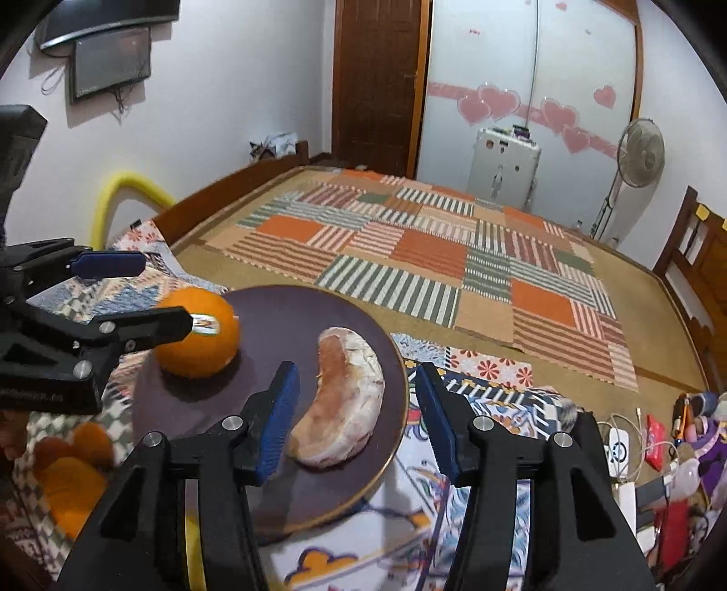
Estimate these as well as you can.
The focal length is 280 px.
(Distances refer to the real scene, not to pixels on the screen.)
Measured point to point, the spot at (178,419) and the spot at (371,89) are 2.70 metres apart.
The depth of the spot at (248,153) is 1.62 metres.
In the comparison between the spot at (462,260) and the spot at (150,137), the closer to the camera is the spot at (462,260).
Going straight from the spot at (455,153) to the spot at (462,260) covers 1.38 metres.
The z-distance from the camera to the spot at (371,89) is 1.98 metres.
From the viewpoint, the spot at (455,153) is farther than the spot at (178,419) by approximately 1.48 metres.
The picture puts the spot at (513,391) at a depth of 0.19 metres.
